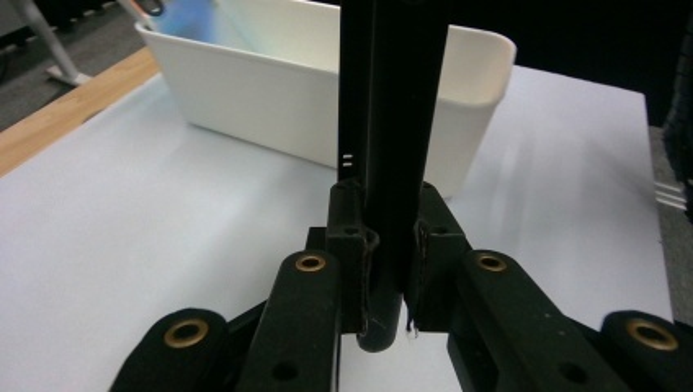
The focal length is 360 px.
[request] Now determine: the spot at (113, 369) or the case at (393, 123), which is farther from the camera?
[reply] the spot at (113, 369)
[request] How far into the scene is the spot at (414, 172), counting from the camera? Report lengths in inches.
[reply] 2.9in
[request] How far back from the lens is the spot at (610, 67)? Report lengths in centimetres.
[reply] 55.0cm
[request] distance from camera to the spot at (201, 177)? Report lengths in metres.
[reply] 0.297m
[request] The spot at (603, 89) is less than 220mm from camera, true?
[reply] no
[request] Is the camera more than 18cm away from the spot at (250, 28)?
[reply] yes
